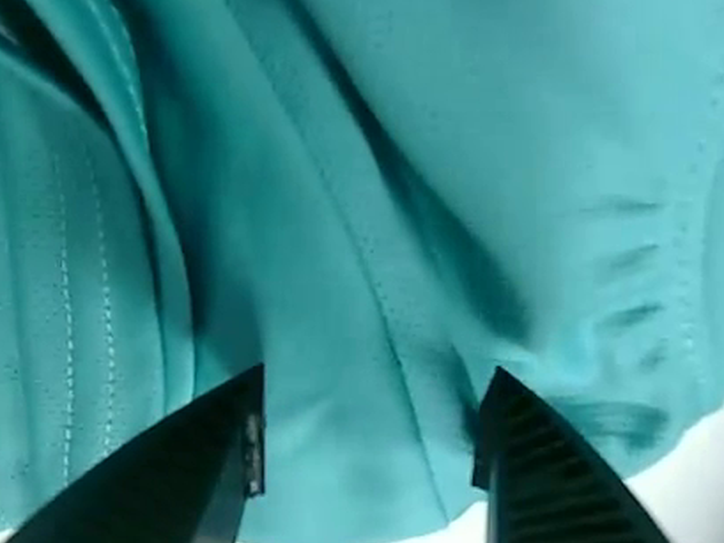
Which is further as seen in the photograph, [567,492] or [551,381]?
[551,381]

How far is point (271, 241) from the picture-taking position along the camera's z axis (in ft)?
0.42

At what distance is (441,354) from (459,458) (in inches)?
0.85

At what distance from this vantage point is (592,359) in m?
0.14

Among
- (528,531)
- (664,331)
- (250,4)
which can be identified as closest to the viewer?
(528,531)

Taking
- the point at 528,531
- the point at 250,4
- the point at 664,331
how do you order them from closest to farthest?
the point at 528,531 → the point at 250,4 → the point at 664,331

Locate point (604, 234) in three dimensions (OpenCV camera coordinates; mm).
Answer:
(39, -6, 132)

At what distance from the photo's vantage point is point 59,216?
4.99 inches

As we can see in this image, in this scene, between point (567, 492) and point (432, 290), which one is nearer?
point (567, 492)

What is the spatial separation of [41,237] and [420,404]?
70 millimetres

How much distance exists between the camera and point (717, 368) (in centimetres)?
14.8

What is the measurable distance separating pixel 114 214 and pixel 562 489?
79mm

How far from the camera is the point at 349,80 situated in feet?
0.40

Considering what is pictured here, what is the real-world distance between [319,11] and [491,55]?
2.6 cm

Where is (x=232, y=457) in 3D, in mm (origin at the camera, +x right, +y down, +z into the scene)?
(-18, 26, 110)

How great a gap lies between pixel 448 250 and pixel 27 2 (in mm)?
74

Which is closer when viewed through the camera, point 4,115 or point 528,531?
point 528,531

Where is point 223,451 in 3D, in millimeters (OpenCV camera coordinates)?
(-19, 25, 108)

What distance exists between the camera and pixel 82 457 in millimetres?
141

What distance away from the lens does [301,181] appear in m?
0.12

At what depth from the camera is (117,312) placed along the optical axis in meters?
0.13

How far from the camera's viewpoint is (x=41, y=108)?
4.77 inches
